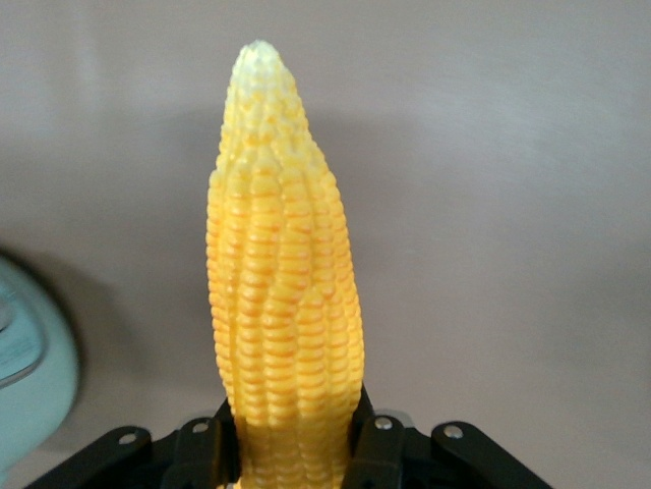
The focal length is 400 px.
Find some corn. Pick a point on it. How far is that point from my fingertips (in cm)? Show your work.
Where the fingertips would meet: pixel (302, 389), depth ~ 16.4 cm
Corn: pixel (281, 280), depth ~ 11.1 cm
Forward = object depth - fingertip depth = 11.1 - 16.4 = -5.3 cm
Right of the fingertips ~ -0.2 cm
Down from the fingertips ~ -5.0 cm
Straight-line distance = sqrt(forward**2 + right**2 + down**2) = sqrt((-5.3)**2 + (-0.2)**2 + (-5.0)**2) = 7.3 cm
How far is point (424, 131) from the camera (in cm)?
30.8
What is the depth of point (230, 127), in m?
0.114
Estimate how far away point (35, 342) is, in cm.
36.1
